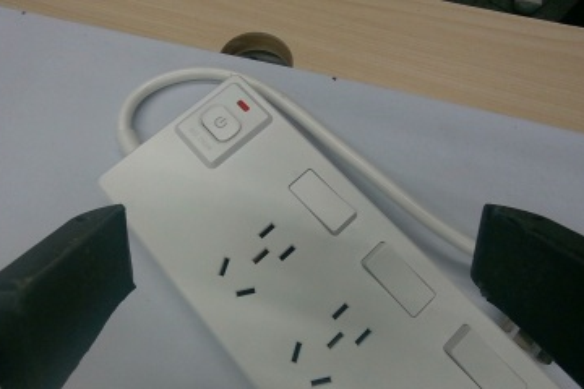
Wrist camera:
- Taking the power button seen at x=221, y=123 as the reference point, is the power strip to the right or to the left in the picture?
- Right.
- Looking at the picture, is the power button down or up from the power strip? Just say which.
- Up.
